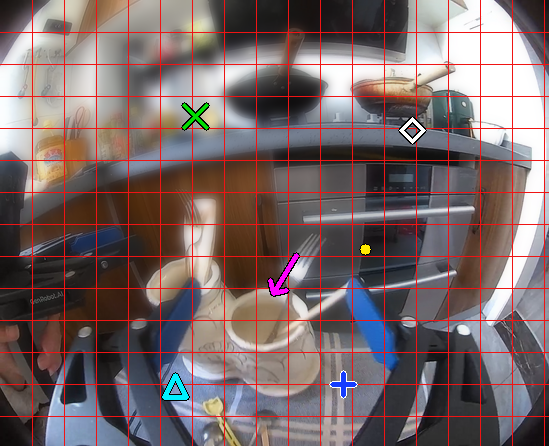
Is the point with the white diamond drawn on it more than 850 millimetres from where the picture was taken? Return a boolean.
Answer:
False
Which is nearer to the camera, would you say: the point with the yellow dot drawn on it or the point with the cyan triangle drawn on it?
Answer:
The point with the cyan triangle drawn on it
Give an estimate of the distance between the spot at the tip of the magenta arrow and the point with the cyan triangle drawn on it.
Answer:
203 millimetres
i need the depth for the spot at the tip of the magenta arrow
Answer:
218 millimetres
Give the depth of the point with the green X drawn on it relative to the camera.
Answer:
872 millimetres
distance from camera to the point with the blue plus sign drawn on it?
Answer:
198 millimetres
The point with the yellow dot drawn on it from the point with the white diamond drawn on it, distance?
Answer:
308 millimetres
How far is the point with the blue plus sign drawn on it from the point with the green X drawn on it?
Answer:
1089 millimetres
